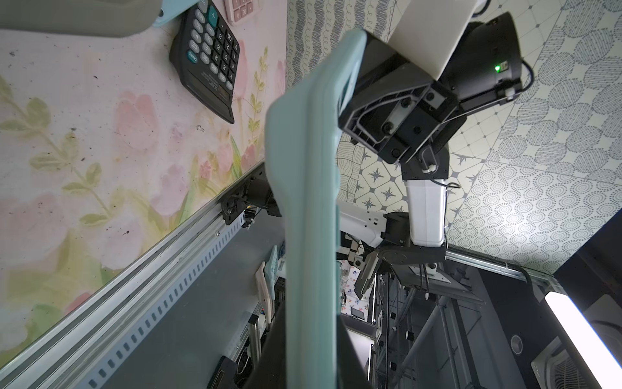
Operator: How much further from the lens than the surface at <119, 79> is the surface at <190, 25>?
A) 0.048 metres B) 0.016 metres C) 0.085 metres D) 0.028 metres
Robot: A)
Operator: What's the distance from my viewpoint to the surface at <461, 99>?
A) 0.416 metres B) 0.229 metres C) 0.126 metres D) 0.755 metres
Robot: B)
Operator: Depth comparison between the surface at <74, 183> and the surface at <405, 112>: which is farther?
A) the surface at <405, 112> B) the surface at <74, 183>
Robot: B)
Operator: Quick sanity check: the surface at <456, 17> more than 0.077 metres out from the camera?
A) Yes B) No
Robot: A)
Operator: Is the surface at <368, 179> less than 1 metre away from where the picture was taken?
A) Yes B) No
Robot: A)
Operator: How far would I have to move to get from the surface at <119, 79> to the surface at <190, 25> in a straight line?
A) 0.065 metres B) 0.115 metres
Robot: B)
